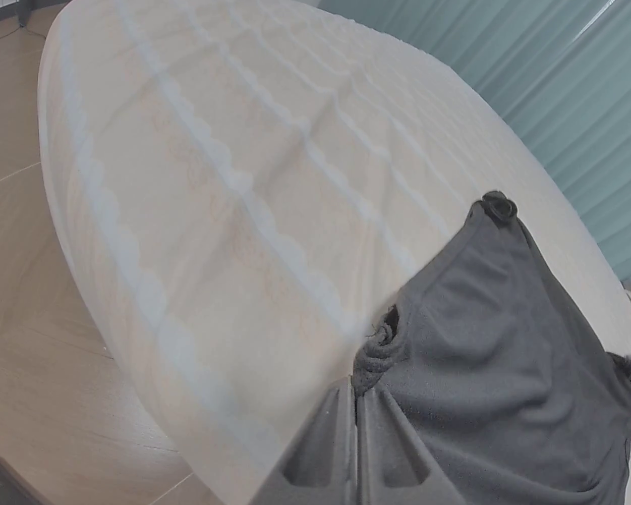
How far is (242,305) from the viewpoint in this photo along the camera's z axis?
0.415 ft

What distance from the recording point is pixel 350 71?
32.1cm

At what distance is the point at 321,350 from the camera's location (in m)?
0.130

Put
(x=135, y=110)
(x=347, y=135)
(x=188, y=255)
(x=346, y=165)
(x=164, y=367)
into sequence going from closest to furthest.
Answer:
(x=164, y=367) → (x=188, y=255) → (x=135, y=110) → (x=346, y=165) → (x=347, y=135)

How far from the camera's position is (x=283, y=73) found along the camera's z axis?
0.248 m

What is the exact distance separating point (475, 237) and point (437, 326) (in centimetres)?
13.2

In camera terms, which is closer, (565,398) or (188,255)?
(188,255)

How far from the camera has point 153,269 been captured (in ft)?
0.392

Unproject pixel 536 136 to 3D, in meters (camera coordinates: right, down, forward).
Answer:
(1.215, -0.657, 1.062)

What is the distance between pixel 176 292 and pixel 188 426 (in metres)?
0.063

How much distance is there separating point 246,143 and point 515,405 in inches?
11.08

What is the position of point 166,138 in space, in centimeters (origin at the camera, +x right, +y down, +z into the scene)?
(-9.9, -7.3, 15.3)

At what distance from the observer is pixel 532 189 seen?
50.2 cm

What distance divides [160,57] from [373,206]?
23.3 centimetres

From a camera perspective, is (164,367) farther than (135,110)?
No

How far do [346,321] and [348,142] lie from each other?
165 millimetres

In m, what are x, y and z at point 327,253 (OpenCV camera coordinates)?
(0.007, 0.000, 0.161)

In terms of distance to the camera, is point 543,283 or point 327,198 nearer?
point 327,198

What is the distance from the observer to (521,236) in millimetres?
275

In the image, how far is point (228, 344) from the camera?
0.382ft

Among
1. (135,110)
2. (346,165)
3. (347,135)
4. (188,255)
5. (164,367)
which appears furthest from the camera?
(347,135)

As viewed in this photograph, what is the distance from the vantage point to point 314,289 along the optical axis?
0.146 meters

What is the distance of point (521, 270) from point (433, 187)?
5.71 inches
